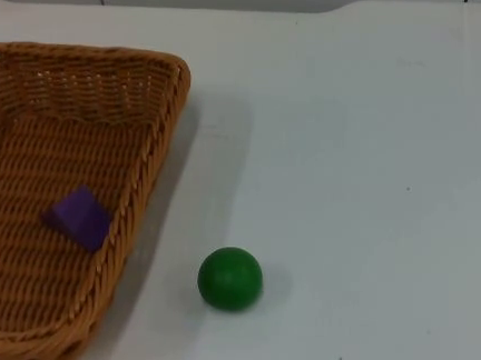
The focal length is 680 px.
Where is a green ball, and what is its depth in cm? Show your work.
Position in the image: (232, 278)
Edge pixels: (197, 280), (262, 280)
Apparent size = 262 − 197 = 65 px
True size ≈ 4.3 cm
Depth = focal length × true size / apparent size = 680 × 4.3 / 65 = 45.0 cm
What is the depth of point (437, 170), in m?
0.562
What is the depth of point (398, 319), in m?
0.461
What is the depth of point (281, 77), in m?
0.655
